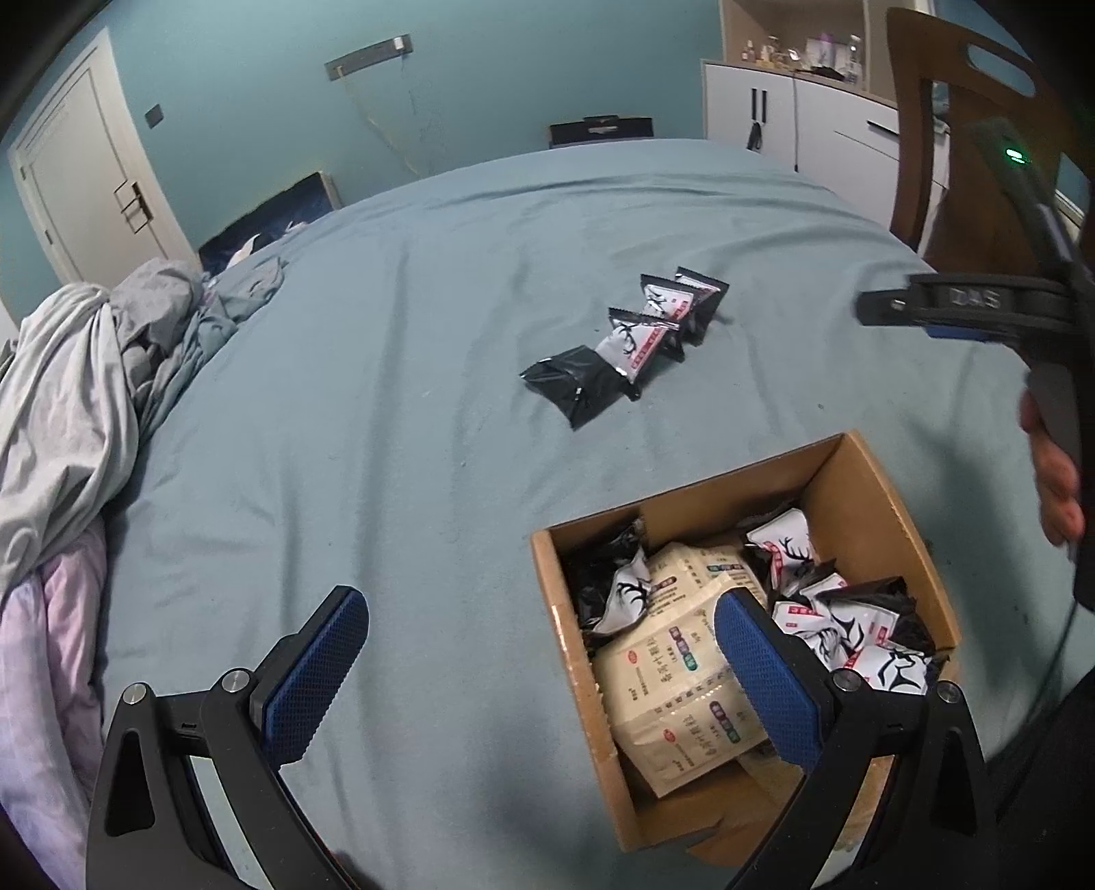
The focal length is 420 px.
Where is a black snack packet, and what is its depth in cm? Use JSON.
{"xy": [575, 378], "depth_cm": 28.6}
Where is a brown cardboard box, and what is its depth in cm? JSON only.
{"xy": [861, 526], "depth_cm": 17.5}
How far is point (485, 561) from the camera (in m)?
0.239
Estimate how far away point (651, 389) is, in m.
0.298
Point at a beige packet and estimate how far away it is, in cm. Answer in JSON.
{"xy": [678, 708], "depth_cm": 14.8}
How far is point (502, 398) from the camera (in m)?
0.309
